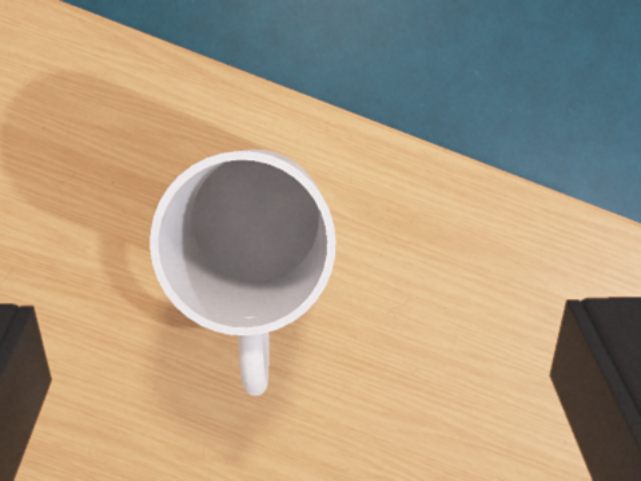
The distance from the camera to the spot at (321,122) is 38 centimeters.
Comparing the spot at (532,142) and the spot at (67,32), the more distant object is the spot at (532,142).
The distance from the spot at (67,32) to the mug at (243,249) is 14 centimeters.
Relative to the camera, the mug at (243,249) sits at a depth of 38 centimeters.
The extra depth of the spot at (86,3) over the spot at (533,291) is 83 centimeters.
